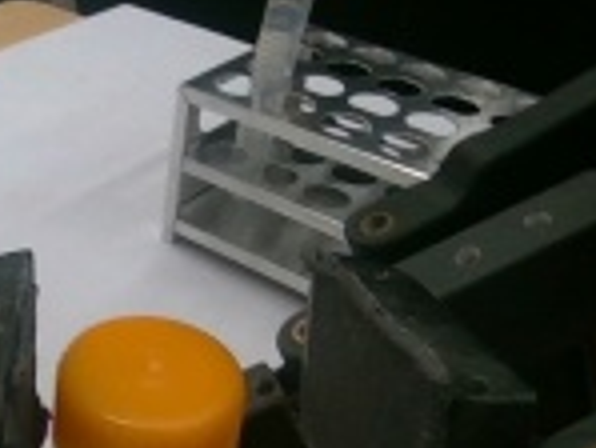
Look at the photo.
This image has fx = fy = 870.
range to the orange cap at x=150, y=410 ... 9.0 centimetres
distance from camera to the point at x=462, y=278 ... 12.7 centimetres
the point at x=278, y=390 depth value ... 13.7 centimetres
range to the point at x=334, y=430 ... 9.1 centimetres
range to the point at x=338, y=294 ... 9.4 centimetres
proximity winner the point at x=178, y=2 vs the point at x=410, y=294 ... the point at x=410, y=294
direct distance the orange cap at x=150, y=410–the point at x=338, y=294 ... 2.3 centimetres
